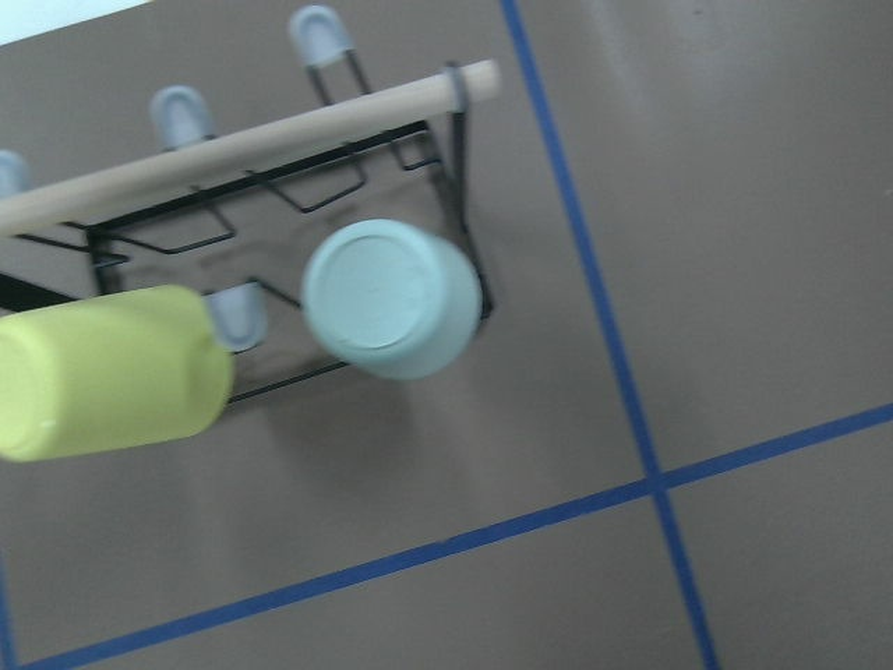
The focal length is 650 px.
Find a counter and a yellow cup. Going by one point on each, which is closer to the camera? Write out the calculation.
Counter: at (726, 210), depth ≈ 41.6 cm
Yellow cup: at (113, 371), depth ≈ 25.9 cm
Comparison: 25.9 < 41.6
Answer: yellow cup
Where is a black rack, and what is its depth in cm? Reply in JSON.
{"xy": [461, 183], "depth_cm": 32.8}
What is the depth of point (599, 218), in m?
0.417
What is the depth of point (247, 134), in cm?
23.9
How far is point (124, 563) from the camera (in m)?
0.395
